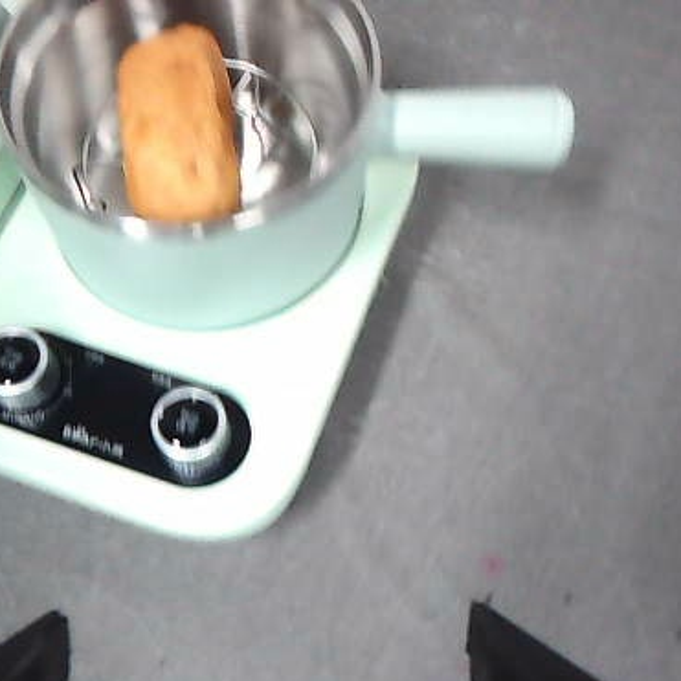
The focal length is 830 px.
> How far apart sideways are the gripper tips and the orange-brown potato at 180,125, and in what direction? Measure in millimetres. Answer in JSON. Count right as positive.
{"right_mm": -34}
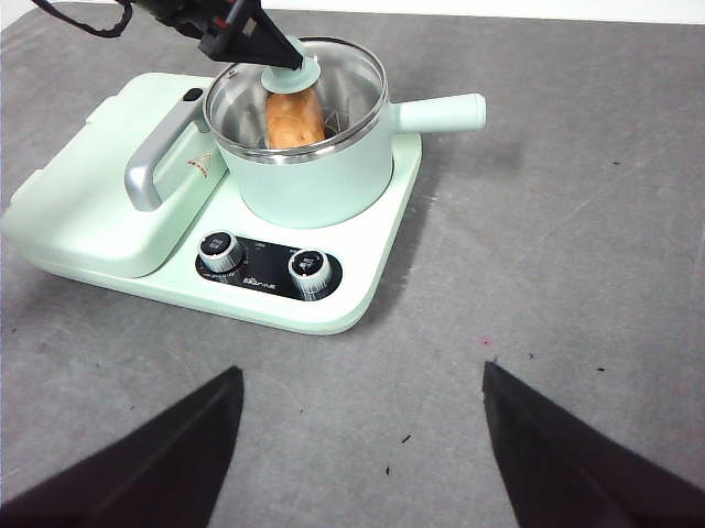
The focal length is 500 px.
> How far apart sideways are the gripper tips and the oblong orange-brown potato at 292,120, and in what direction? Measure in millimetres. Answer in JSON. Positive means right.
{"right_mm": -57}
